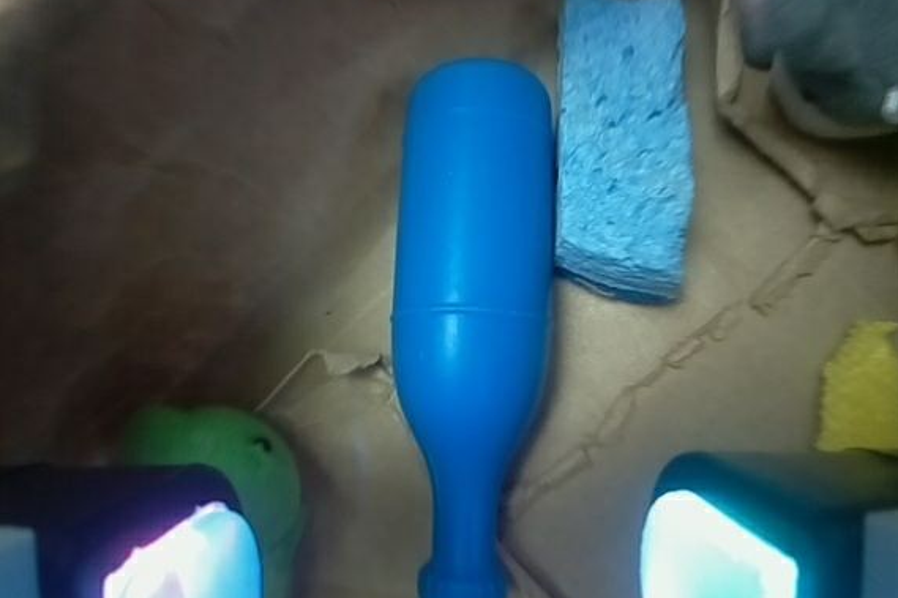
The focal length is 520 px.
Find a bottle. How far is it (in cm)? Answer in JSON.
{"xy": [469, 327], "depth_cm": 10.0}
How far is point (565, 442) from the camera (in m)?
0.116
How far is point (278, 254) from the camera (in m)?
0.131
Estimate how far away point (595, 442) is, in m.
0.115
